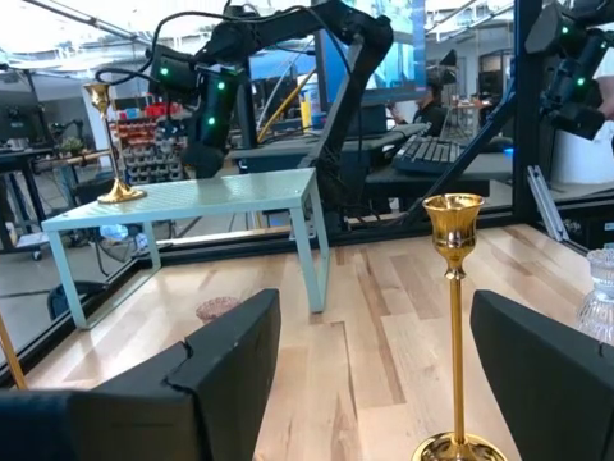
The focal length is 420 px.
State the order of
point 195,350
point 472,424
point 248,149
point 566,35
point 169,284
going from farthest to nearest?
point 248,149 → point 169,284 → point 566,35 → point 472,424 → point 195,350

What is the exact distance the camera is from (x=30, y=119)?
11.360 ft

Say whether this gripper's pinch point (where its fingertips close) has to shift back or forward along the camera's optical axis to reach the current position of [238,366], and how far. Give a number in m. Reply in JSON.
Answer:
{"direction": "back", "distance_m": 0.033}

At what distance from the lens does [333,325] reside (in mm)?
527

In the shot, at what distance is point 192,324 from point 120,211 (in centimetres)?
17.5

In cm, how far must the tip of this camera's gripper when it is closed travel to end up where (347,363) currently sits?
36.7

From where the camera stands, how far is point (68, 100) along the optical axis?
12.251 feet

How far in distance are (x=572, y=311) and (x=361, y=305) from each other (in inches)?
10.25

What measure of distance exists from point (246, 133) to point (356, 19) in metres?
0.438

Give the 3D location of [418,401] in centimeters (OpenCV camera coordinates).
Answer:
(10.5, 16.0, 37.9)

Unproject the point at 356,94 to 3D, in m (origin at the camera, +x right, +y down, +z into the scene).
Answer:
(0.085, -0.233, 0.706)

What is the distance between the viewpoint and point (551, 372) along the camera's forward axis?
0.227 feet

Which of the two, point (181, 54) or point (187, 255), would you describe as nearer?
point (181, 54)

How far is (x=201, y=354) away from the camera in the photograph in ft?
0.232

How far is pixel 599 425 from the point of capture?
0.058 meters

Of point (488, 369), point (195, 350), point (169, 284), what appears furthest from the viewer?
point (169, 284)

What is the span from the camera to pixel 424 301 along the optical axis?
550mm

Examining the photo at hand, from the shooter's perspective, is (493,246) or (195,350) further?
(493,246)

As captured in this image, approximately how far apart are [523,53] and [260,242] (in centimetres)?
58.7

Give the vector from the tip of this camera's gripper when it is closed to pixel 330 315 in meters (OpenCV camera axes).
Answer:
(0.014, 0.093, 0.444)

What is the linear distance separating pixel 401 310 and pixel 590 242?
1.711 ft

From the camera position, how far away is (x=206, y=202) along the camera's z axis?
53.1cm

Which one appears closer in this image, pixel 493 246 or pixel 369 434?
pixel 369 434

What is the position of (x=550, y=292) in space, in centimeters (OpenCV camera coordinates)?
(31.6, 8.0, 51.0)

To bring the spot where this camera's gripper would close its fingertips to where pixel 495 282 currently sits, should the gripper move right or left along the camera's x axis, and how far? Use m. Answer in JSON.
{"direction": "right", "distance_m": 0.243}

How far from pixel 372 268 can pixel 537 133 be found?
396 millimetres

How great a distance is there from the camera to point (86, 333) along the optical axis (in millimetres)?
593
